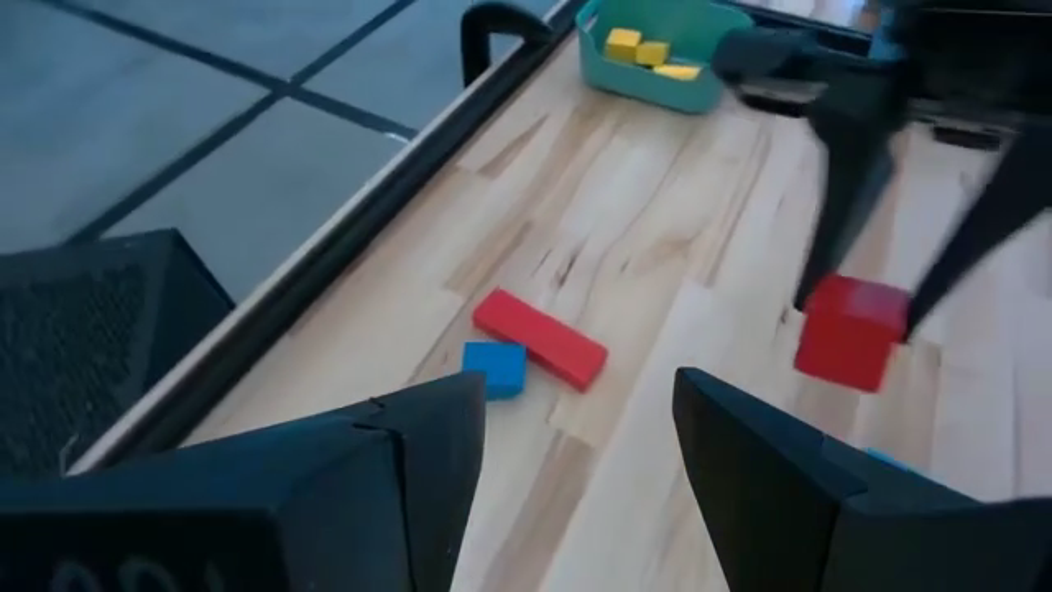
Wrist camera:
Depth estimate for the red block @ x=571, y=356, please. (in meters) 0.342
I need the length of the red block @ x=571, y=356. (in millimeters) 91
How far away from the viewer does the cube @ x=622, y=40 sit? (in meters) 0.530
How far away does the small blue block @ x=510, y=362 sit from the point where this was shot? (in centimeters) 33.2
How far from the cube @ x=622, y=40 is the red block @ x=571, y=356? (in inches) 14.0
